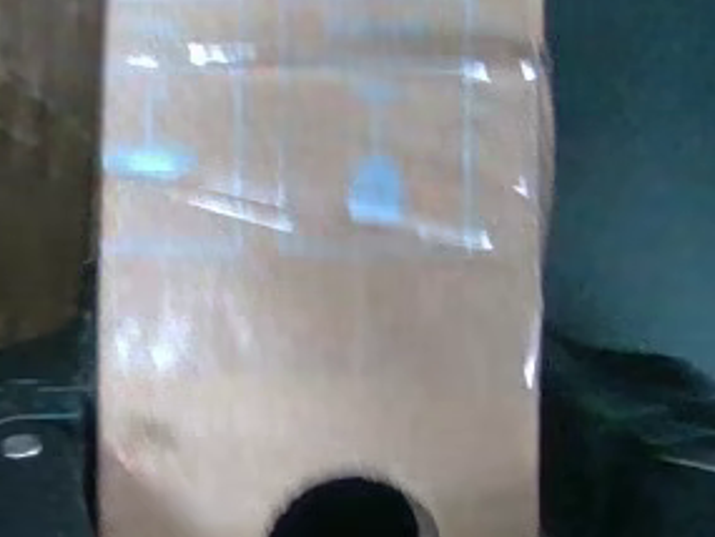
Can you tell how far point (x=635, y=69) is from the camera in millimetres? Answer: ~343 mm
Distance of point (x=696, y=53) from the lens in millimetres? Answer: ~342 mm
How far is point (x=605, y=111) from where the picture was taken in millimetres? Answer: ~344 mm
